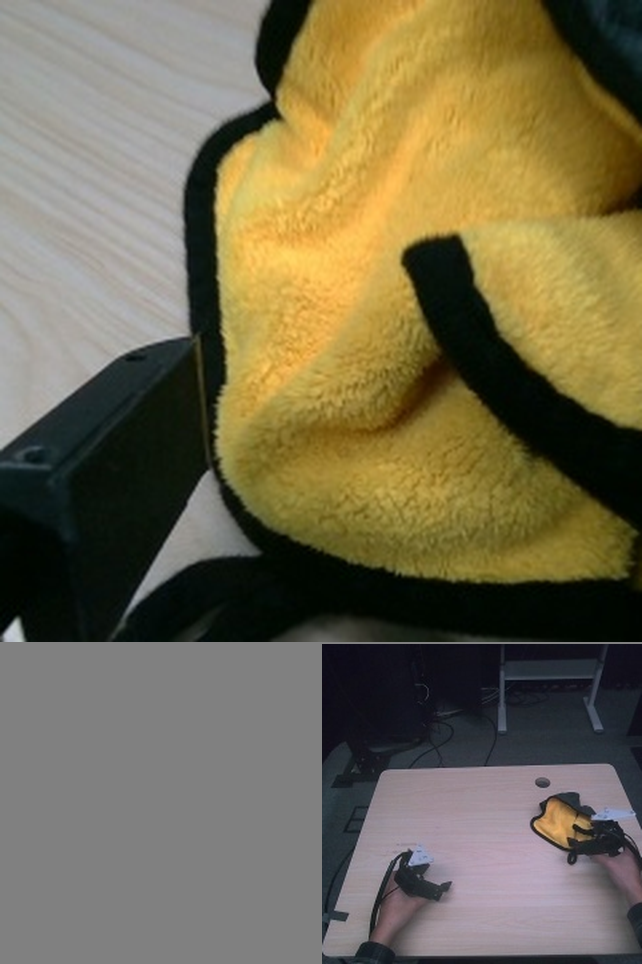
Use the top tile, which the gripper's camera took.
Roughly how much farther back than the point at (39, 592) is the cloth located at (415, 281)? 2.7 centimeters.
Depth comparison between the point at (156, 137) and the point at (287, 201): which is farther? The point at (156, 137).
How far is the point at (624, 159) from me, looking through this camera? 10.4 centimeters.
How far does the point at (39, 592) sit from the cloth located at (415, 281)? 6.3 centimeters.
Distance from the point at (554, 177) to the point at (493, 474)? 5.9 centimeters.
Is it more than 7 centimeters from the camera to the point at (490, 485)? Yes.
